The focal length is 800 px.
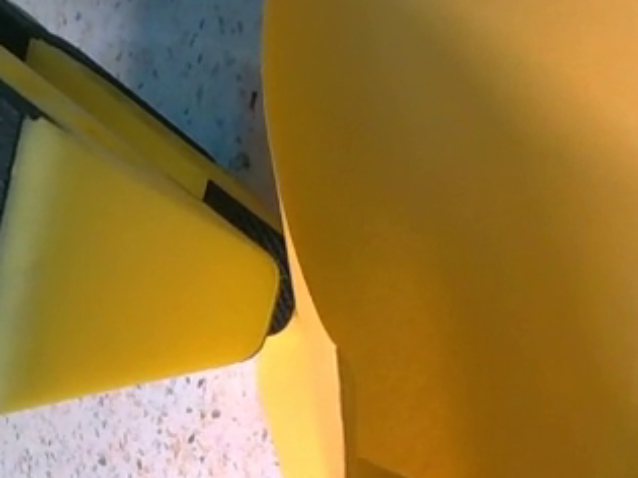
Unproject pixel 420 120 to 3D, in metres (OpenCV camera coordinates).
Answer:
(0.015, -0.018, 0.122)

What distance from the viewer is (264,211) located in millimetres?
145

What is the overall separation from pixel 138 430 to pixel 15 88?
0.118m

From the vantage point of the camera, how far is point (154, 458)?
0.599 ft

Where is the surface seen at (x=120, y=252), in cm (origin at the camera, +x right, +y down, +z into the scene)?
(-2.3, 0.2, 9.5)

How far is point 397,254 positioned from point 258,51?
0.056 m

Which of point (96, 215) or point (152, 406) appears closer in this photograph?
point (96, 215)

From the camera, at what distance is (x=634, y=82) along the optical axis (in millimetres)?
95

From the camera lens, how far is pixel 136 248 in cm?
9.6

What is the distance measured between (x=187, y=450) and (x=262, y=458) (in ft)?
0.093

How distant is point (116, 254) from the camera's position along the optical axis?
9.5 cm

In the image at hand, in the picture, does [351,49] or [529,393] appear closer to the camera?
[529,393]

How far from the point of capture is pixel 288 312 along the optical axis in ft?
0.439

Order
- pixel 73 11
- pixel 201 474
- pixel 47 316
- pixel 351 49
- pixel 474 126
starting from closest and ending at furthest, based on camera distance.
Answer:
pixel 47 316 < pixel 474 126 < pixel 351 49 < pixel 201 474 < pixel 73 11

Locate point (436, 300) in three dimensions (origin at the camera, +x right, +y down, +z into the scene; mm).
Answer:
(17, 9, 117)

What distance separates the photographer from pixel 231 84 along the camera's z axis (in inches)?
6.45

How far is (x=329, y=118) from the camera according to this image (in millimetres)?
137

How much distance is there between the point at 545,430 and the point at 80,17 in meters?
0.174

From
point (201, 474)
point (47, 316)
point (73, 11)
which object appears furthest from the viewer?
point (73, 11)

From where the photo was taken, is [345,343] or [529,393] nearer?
[529,393]

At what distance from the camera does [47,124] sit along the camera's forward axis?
0.087m

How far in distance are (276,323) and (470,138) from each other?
42mm
